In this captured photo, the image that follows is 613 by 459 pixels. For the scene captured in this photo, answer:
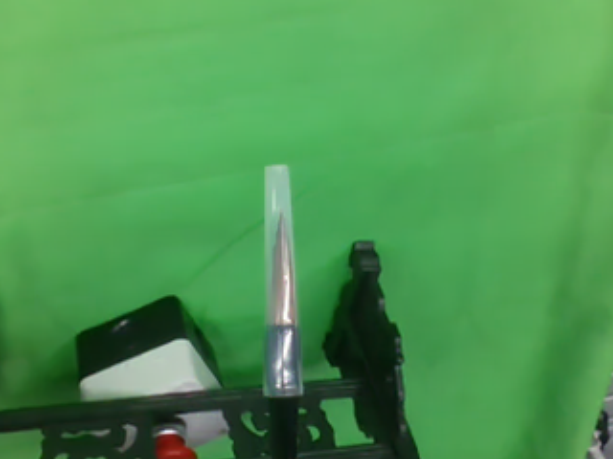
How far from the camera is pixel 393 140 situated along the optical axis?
0.50m

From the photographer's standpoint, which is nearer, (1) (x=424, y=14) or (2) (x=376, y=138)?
(1) (x=424, y=14)

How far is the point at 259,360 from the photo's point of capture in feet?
2.00

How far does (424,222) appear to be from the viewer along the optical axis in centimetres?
55.6

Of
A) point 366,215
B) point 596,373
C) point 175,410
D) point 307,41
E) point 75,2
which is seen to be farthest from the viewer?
point 596,373

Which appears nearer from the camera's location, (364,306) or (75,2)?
(75,2)

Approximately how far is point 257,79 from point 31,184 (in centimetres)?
13.1

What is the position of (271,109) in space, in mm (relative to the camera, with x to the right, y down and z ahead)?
(-19, -64, 462)

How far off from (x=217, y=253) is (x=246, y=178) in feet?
0.19

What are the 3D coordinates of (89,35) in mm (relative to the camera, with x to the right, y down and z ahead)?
(-101, -90, 404)

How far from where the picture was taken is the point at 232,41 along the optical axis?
1.398ft

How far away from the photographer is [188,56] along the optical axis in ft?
1.40

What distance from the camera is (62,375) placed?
22.27 inches

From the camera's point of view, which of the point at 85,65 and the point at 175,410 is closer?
the point at 85,65

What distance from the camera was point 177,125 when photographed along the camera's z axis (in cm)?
45.3

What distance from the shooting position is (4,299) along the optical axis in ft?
1.66

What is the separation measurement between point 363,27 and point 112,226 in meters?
0.18

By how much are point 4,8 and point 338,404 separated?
0.33 meters

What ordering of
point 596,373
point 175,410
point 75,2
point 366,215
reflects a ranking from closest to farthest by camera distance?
point 75,2 < point 175,410 < point 366,215 < point 596,373

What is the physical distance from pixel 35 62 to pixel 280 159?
0.14 metres

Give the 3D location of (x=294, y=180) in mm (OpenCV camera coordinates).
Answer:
(-7, -28, 501)

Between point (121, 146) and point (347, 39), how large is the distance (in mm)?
130

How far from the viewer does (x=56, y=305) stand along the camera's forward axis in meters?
0.52
